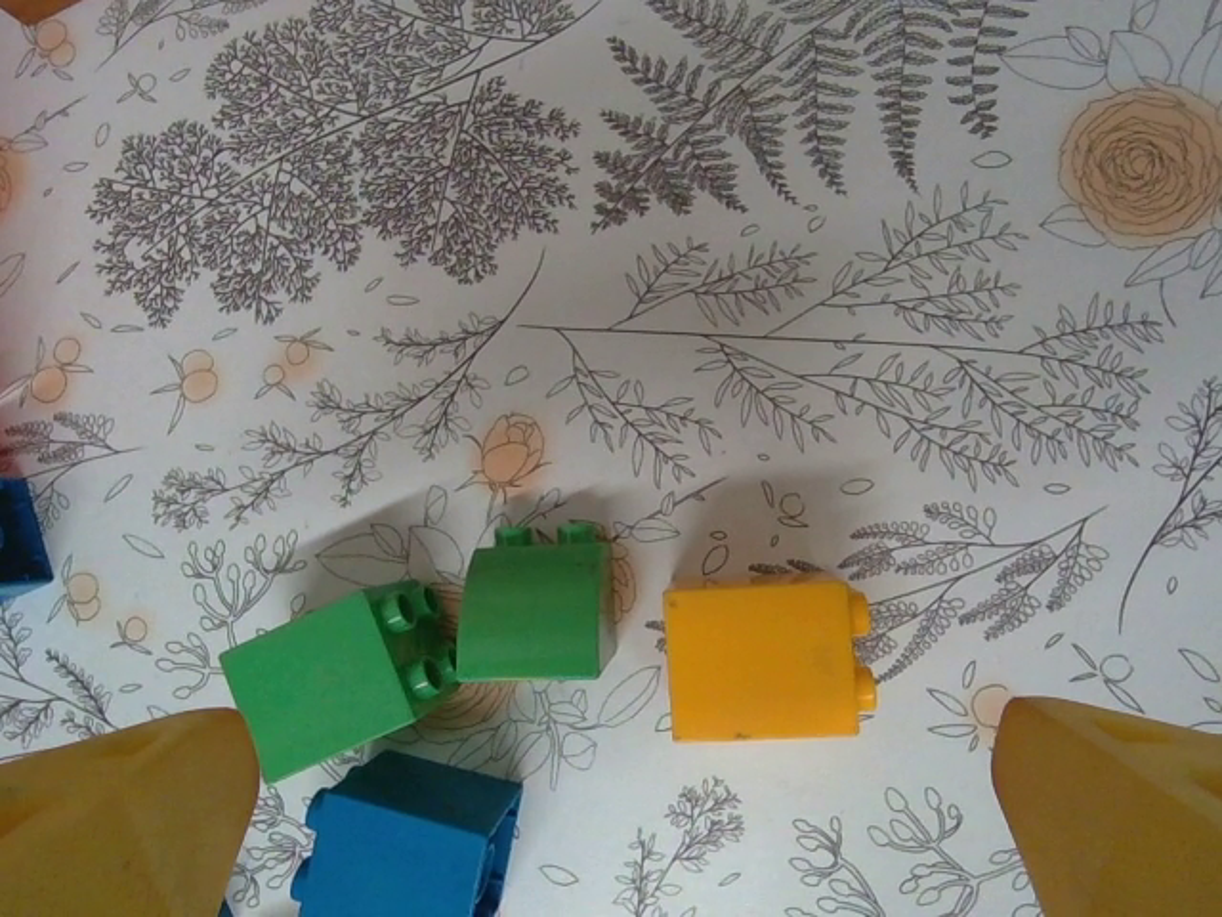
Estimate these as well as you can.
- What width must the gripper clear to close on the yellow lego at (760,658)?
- My estimate is 38 millimetres.
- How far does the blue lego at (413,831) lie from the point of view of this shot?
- 160 millimetres, roughly.
